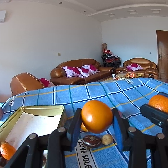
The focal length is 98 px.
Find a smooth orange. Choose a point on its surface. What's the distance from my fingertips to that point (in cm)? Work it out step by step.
Where the fingertips would meet: at (96, 111), depth ≈ 13.1 cm
Smooth orange: at (97, 116), depth ≈ 9.4 cm
Forward = object depth - fingertip depth = 9.4 - 13.1 = -3.7 cm
Right of the fingertips ≈ 0.1 cm
Down from the fingertips ≈ -0.5 cm
Distance = √(forward² + right² + down²) = √((-3.7)² + 0.1² + (-0.5)²) = 3.7 cm
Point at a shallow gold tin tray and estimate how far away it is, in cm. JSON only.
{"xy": [24, 117], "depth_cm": 27.7}
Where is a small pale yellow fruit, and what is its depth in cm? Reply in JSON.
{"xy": [107, 139], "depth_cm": 19.9}
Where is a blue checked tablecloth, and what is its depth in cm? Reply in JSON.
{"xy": [115, 92], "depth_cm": 44.2}
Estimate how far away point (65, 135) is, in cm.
7.2
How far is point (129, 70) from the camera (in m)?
3.184
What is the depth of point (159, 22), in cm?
280.3
